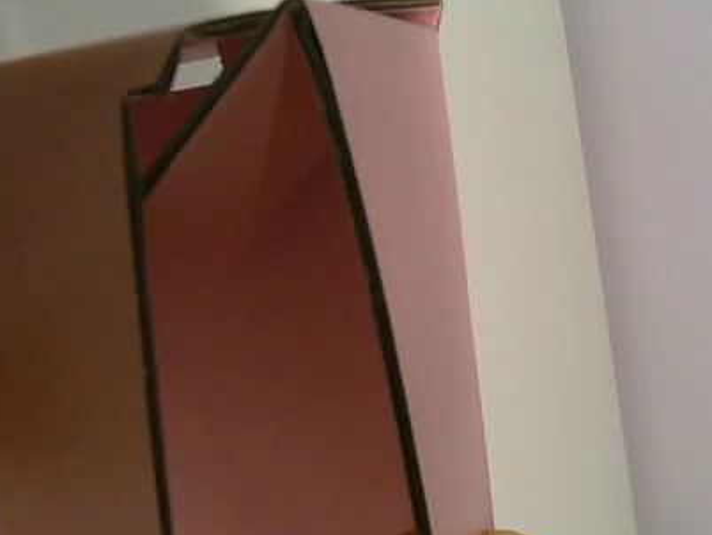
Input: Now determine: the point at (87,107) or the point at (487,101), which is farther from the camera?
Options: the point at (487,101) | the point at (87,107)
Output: the point at (487,101)
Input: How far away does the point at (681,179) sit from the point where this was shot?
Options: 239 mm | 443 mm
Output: 443 mm
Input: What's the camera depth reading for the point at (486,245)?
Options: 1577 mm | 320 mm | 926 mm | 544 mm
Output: 320 mm
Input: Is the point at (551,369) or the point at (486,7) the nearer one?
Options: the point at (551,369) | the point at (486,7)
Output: the point at (486,7)
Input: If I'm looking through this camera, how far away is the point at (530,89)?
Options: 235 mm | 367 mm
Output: 367 mm
